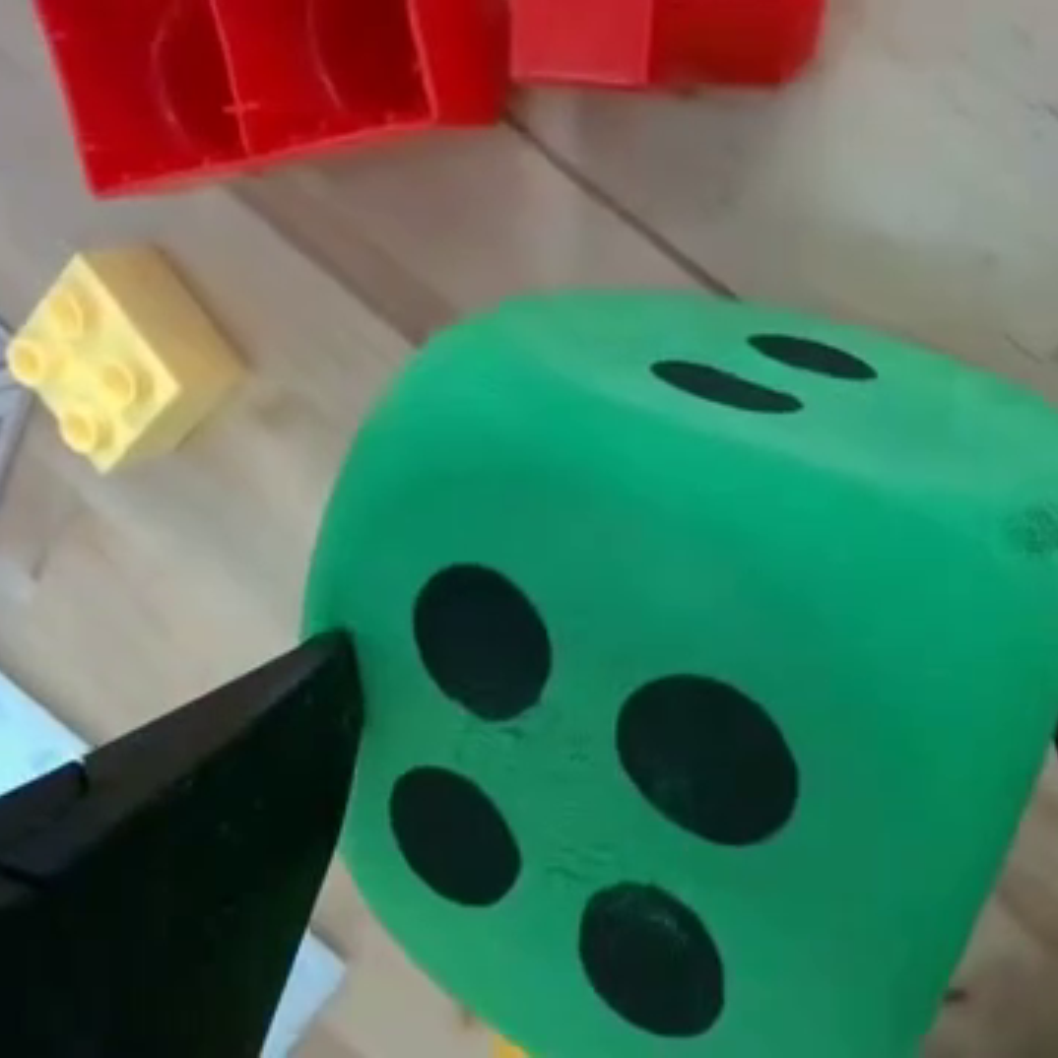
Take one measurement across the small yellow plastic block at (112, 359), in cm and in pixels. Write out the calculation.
Real size ≈ 3.7 cm
Edge pixels: (47, 411), (197, 295)
Size in pixels = √((197 − 47)² + (411 − 295)²) = 190 px
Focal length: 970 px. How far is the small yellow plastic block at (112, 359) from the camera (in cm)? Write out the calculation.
Depth = focal length × real size ÷ size in pixels = 970 × 3.7 ÷ 190 = 18.9 cm
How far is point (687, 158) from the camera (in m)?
0.154
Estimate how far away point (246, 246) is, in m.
0.186
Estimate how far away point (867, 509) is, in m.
0.077
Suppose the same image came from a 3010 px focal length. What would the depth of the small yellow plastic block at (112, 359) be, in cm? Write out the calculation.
Depth = focal length × real size ÷ size in pixels = 3010 × 3.7 ÷ 190 = 58.6 cm
